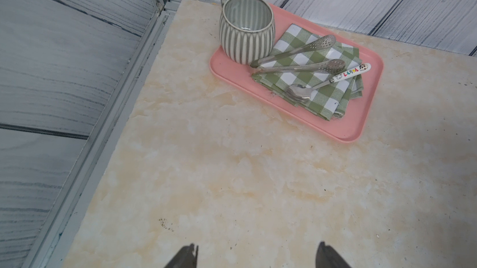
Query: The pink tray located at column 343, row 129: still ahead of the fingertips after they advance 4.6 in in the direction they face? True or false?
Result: True
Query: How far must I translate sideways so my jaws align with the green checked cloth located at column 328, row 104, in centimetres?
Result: Looks like 13.8 cm to the right.
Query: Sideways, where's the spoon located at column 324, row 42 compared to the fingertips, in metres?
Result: That's 0.145 m to the right.
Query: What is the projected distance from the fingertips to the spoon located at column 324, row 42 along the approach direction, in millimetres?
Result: I'd say 359 mm.
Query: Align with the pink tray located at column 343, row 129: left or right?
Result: Right.
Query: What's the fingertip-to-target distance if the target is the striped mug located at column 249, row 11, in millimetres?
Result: approx 381 mm
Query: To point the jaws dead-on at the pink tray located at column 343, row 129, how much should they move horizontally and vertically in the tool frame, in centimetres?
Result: In the gripper frame, pointing the fingers straight at the pink tray located at column 343, row 129 calls for a shift of 16.5 cm to the right and 5.0 cm down.
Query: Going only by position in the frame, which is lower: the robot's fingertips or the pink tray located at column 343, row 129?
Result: In the frame, the robot's fingertips appear lower than the pink tray located at column 343, row 129.
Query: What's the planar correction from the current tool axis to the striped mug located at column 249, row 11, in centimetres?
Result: It's 0.1 cm to the left and 12.8 cm up.
